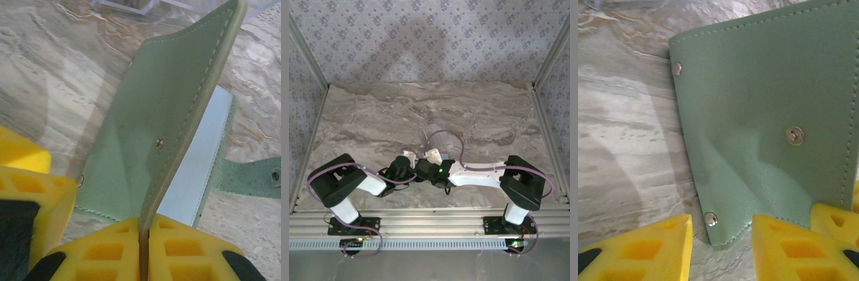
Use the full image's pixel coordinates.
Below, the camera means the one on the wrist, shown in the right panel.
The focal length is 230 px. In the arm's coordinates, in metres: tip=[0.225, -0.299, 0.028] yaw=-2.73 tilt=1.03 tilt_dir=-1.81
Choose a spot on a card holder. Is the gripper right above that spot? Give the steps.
Card holder: pixel (773, 93)
Spot straight below the gripper: (687, 225)
Error right in the picture ≈ 0.001 m
Error up in the picture ≈ 0.050 m
Picture right, in the arm's axes = (cos(yaw), sin(yaw)) = (cos(-2.73), sin(-2.73)) = (-0.916, -0.400)
Picture up, in the arm's axes = (-sin(yaw), cos(yaw)) = (0.400, -0.916)
Move = error right * picture right + error up * picture up = 0.001 * (-0.916, -0.400) + 0.050 * (0.400, -0.916) = (0.019, -0.046) m
Goal = tip + move = (0.225, -0.299) + (0.019, -0.046) = (0.244, -0.345) m
Length of the move = sqrt(0.019^2 + (-0.046)^2) = 0.050 m
Lined up (within 0.02 m)? 0.050 >= 0.02, so no
